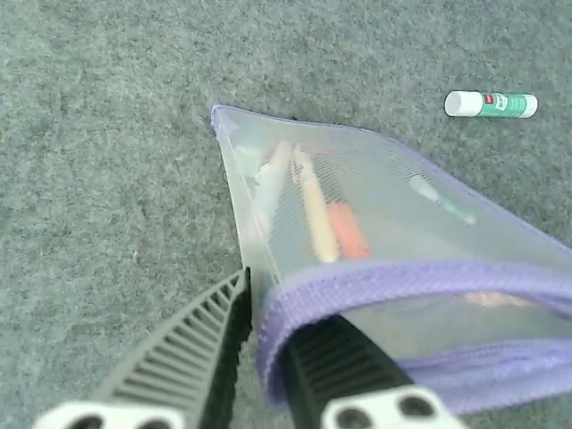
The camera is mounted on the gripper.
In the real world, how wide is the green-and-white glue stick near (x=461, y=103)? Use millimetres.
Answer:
19 millimetres.
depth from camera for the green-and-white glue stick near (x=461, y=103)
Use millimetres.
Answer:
322 millimetres.
